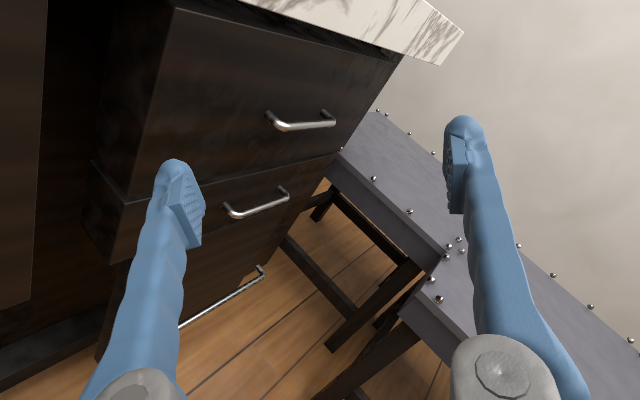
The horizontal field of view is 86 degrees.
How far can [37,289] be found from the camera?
0.629 metres

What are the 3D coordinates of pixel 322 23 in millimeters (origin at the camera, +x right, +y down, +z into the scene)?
(3, -191, 369)

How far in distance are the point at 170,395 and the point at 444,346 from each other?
2.182ft

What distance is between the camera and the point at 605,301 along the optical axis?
1755 mm

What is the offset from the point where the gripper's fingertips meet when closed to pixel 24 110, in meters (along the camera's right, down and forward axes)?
(-0.192, -0.041, 0.047)

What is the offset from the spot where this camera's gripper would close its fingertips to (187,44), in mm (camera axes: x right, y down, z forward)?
(-108, -110, 105)

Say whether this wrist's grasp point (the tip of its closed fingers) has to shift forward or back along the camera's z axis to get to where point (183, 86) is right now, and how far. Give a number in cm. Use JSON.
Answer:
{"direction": "forward", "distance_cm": 13.2}

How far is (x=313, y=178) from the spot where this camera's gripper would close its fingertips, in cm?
54.9

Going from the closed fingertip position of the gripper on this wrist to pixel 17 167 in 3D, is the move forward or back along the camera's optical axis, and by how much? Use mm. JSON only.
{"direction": "forward", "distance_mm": 70}

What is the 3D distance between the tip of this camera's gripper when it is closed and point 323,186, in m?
1.697

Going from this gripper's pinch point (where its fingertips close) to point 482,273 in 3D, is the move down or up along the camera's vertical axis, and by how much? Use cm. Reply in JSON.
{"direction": "down", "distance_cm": 3.7}

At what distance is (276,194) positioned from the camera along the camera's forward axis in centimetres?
64.1

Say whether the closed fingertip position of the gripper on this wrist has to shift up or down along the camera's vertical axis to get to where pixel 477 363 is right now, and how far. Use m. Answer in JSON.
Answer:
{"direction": "down", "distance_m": 0.050}

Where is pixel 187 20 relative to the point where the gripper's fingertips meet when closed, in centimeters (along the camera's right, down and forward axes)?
(-10.2, -12.2, 9.0)

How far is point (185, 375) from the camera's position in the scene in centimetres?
85.7

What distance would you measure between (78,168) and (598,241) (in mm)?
2149

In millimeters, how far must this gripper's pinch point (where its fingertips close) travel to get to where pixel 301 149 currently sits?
411

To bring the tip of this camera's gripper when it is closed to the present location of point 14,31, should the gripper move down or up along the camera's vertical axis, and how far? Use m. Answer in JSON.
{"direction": "up", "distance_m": 0.076}

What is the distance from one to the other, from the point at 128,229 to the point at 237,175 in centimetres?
15.9

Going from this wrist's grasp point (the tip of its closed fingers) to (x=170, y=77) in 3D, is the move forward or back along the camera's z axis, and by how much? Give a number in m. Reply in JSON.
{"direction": "forward", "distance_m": 0.116}
